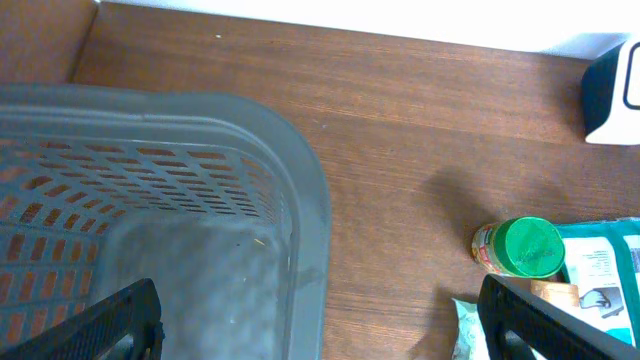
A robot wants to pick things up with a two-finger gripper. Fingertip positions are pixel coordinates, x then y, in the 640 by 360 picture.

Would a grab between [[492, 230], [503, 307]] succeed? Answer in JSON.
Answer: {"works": false, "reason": "finger_hits_object"}

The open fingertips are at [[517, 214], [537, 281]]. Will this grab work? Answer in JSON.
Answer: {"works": true}

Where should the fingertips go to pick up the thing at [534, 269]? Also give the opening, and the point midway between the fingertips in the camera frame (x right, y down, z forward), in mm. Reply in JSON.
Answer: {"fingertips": [[510, 212], [525, 285]], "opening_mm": 86, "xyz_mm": [232, 79, 381]}

